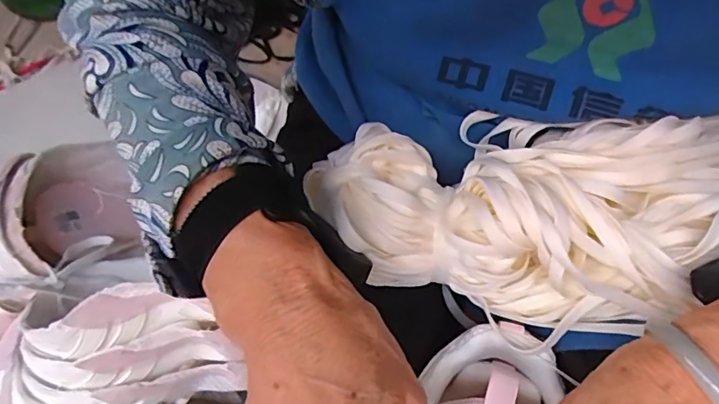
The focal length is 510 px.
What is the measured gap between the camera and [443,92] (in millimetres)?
320

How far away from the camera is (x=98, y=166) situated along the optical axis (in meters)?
0.599

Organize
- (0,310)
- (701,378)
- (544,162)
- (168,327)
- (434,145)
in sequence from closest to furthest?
(701,378), (544,162), (434,145), (168,327), (0,310)

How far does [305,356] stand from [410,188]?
0.462 ft

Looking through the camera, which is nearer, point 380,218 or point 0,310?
point 380,218

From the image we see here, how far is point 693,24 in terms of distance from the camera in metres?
0.244

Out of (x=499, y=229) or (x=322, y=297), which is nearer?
(x=322, y=297)

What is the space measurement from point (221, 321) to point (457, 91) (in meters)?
0.188

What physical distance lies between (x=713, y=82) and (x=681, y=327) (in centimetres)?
14.7

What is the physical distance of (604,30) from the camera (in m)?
0.270

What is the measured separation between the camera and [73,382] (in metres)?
0.412

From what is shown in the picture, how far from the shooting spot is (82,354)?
401 mm

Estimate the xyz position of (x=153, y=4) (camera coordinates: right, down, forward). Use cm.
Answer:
(-9.6, -9.6, 26.6)

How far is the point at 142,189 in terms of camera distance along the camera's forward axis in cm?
24.8

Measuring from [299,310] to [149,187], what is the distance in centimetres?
9.0

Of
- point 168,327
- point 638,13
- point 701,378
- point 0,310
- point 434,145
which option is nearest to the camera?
point 701,378

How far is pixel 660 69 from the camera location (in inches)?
10.76

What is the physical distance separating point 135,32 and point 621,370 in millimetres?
269

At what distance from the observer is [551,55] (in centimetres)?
29.0

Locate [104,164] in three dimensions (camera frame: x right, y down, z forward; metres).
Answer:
(-0.267, -0.041, 0.605)

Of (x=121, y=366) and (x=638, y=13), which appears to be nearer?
(x=638, y=13)

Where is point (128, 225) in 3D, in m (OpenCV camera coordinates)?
(-0.244, 0.025, 0.605)

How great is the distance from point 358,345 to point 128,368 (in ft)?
0.876
